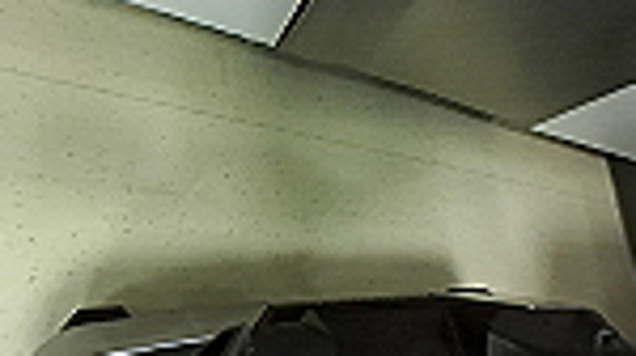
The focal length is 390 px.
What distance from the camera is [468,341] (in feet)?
1.466

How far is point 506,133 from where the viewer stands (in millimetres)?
1024

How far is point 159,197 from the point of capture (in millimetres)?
575

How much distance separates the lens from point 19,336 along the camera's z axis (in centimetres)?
45.0

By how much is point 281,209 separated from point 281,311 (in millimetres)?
289

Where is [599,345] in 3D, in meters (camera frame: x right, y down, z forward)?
(0.348, 0.207, 0.489)

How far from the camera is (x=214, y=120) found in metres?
0.651

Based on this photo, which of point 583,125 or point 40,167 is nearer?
point 40,167

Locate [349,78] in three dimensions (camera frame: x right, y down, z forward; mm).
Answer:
(66, -211, 819)

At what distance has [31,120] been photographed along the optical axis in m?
0.527

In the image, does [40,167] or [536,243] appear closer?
[40,167]

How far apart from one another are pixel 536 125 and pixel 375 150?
393 mm

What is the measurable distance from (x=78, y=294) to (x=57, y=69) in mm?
330

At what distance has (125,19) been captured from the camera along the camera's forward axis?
2.060 feet

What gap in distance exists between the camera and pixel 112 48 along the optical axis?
0.605 m

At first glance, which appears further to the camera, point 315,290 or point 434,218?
point 434,218

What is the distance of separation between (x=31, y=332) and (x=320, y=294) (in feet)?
1.320

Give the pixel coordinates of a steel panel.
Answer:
[481,40]
